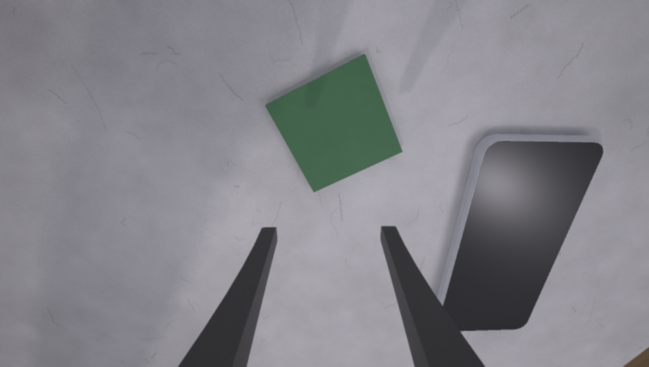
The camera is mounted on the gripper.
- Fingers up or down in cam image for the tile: up
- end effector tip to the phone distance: 0.14 metres
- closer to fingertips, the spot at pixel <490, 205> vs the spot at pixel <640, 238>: the spot at pixel <490, 205>
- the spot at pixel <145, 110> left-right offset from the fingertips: left: 0.09 metres
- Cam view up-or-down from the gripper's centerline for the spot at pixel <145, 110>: up
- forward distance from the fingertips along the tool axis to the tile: 0.06 metres
